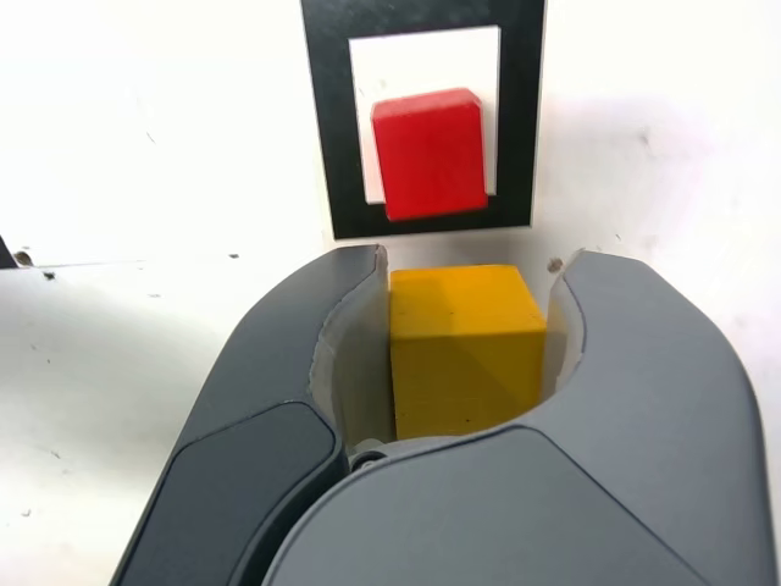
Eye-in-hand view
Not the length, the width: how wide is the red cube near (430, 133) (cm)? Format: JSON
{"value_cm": 3.8}
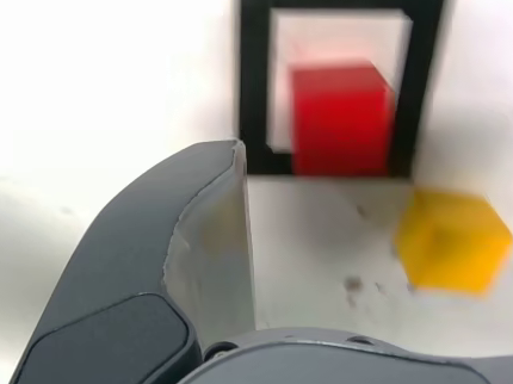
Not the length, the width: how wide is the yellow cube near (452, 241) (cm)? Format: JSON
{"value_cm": 5.9}
